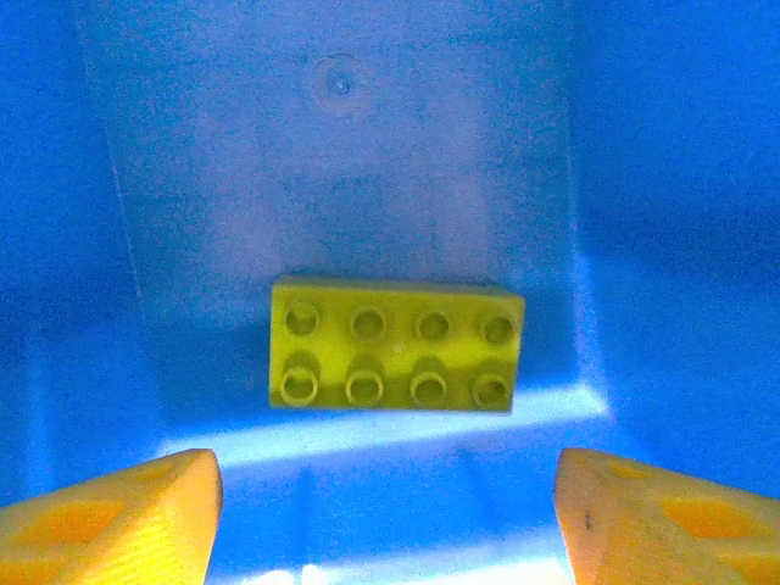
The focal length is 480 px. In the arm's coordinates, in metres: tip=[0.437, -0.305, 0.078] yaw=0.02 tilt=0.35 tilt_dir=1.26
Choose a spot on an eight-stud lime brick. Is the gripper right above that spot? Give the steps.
Eight-stud lime brick: at (395, 345)
Spot straight below the gripper: (373, 420)
Gap right in the image ≈ 0.005 m
Gap up in the image ≈ 0.018 m
Image right, in the arm's axes = (cos(yaw), sin(yaw)) = (cos(0.02), sin(0.02)) = (1.000, 0.020)
Image up, in the arm's axes = (-sin(yaw), cos(yaw)) = (-0.020, 1.000)
Move = gap right × image right + gap up × image up = 0.005 × (1.000, 0.020) + 0.018 × (-0.020, 1.000) = (0.005, 0.018) m
New position = tip + move = (0.437, -0.305) + (0.005, 0.018) = (0.442, -0.287) m
Length of the move = √(0.005² + 0.018²) = 0.019 m
Lined up (within 0.02 m)? 0.019 < 0.02, so yes
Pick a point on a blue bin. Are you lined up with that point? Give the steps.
Blue bin: at (683, 182)
Spot straight below the gripper: (373, 420)
Gap right in the image ≈ 0.065 m
Gap up in the image ≈ 0.057 m
Image right, in the arm's axes = (cos(yaw), sin(yaw)) = (cos(0.02), sin(0.02)) = (1.000, 0.020)
Image up, in the arm's axes = (-sin(yaw), cos(yaw)) = (-0.020, 1.000)
Move = gap right × image right + gap up × image up = 0.065 × (1.000, 0.020) + 0.057 × (-0.020, 1.000) = (0.064, 0.058) m
New position = tip + move = (0.437, -0.305) + (0.064, 0.058) = (0.501, -0.247) m
Length of the move = √(0.064² + 0.058²) = 0.086 m
Lined up (within 0.02 m)? 0.086 ≥ 0.02, so no
